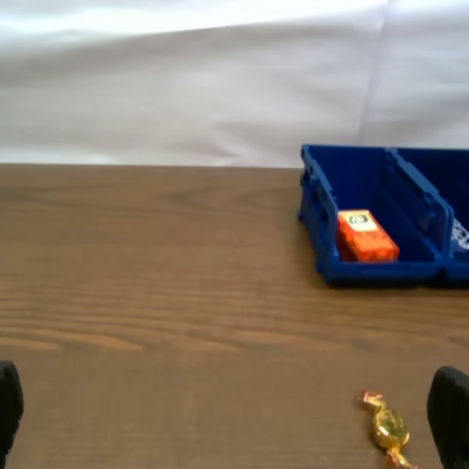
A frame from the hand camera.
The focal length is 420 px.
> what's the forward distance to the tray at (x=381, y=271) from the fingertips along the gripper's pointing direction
0.251 metres.
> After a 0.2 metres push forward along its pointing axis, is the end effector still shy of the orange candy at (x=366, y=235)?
Yes.
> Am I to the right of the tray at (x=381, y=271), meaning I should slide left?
No.
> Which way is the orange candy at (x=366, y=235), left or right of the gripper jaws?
Right.
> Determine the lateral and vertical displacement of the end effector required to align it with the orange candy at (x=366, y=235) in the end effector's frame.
Right 0.117 metres and down 0.094 metres.
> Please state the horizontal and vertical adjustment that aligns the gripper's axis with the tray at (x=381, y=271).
Right 0.127 metres and down 0.117 metres.
